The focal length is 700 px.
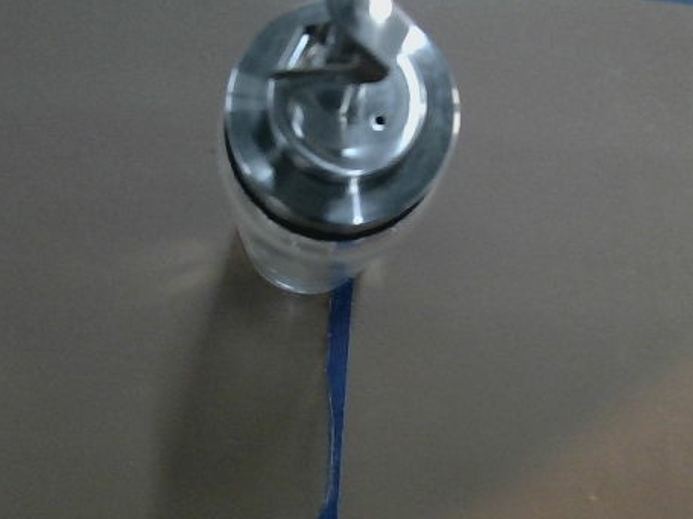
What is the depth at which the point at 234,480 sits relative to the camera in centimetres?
30.0

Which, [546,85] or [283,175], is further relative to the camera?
[546,85]

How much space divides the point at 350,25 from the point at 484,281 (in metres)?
0.20

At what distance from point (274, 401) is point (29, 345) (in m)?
0.11

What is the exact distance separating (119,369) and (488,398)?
0.16 meters

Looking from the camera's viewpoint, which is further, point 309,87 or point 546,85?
point 546,85

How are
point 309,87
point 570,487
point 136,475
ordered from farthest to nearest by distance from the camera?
point 570,487
point 136,475
point 309,87

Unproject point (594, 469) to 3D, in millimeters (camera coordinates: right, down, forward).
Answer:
(113, 96, 319)

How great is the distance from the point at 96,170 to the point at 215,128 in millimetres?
55

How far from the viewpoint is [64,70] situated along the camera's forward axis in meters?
0.31

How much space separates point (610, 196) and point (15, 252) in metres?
0.27

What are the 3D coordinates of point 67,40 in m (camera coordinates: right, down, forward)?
(-0.123, -0.097, 0.312)

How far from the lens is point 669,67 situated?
34.4cm

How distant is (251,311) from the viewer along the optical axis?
30.9 centimetres

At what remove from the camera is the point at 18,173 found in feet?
1.00

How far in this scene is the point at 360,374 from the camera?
312mm

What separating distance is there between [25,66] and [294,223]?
0.21 meters

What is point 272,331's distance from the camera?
30.9 cm

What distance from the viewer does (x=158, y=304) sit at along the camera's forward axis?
30.5 centimetres

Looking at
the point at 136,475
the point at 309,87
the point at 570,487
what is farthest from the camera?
the point at 570,487

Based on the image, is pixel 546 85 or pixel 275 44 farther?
pixel 546 85

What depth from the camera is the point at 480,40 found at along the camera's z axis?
334mm

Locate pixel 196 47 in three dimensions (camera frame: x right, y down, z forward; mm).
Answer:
(-67, -95, 318)
